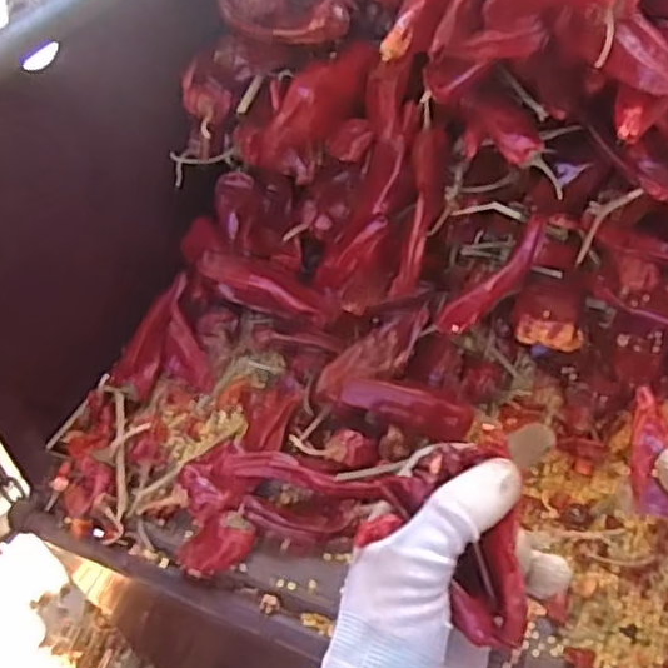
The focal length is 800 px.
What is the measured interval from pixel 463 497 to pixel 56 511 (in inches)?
9.95

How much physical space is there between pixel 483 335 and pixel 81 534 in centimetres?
26.4

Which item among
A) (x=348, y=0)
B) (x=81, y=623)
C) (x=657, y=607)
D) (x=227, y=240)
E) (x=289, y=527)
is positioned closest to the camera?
(x=657, y=607)

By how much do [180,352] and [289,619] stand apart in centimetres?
18.0

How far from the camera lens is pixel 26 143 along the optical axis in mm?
412

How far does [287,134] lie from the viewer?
1.559ft

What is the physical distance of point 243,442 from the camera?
0.460m

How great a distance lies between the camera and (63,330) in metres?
0.522

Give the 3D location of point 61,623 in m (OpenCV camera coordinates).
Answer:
(-0.287, 0.306, 0.839)

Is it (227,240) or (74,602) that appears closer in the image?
(227,240)

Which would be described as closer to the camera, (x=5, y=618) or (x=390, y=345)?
(x=390, y=345)

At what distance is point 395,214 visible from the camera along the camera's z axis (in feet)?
1.654

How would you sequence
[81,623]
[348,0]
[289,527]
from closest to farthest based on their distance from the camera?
[289,527], [348,0], [81,623]

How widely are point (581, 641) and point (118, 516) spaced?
0.246 metres

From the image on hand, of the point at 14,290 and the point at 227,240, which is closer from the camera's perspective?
the point at 14,290

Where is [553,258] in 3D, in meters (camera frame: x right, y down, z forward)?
(0.132, -0.045, 0.478)

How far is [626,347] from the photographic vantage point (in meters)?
0.460

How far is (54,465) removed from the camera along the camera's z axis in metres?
0.459

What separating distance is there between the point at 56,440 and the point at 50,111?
0.612ft

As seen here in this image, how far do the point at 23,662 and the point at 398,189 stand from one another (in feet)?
2.155

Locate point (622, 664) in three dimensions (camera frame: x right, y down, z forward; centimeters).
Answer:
(13.1, 15.0, 35.7)

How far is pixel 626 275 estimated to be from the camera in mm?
435

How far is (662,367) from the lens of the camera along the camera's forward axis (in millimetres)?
460
